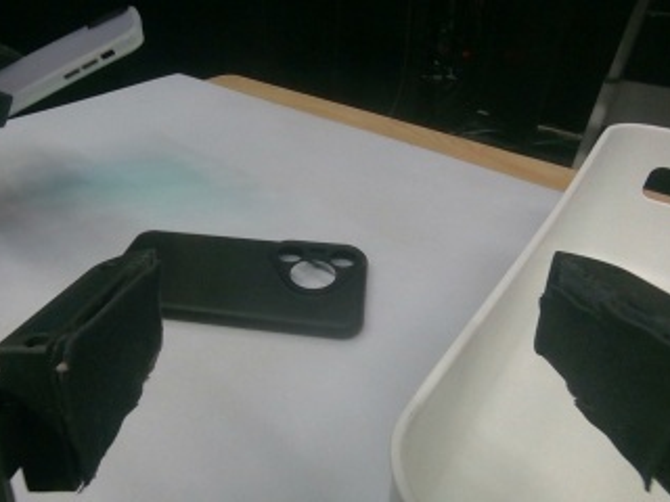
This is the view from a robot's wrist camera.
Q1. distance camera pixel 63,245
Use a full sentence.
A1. The range from the camera to pixel 63,245 is 31.8 centimeters.

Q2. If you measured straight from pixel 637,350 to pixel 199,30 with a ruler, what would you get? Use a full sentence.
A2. Measured in 3D, the distance from pixel 637,350 to pixel 199,30 is 150.0 centimeters.

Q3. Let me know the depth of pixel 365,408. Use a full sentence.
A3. Looking through the camera, pixel 365,408 is about 22.4 centimeters away.

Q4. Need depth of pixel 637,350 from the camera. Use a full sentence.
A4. Looking through the camera, pixel 637,350 is about 7.3 centimeters away.

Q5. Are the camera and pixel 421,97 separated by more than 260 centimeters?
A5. No

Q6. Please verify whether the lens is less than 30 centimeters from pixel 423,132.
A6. No

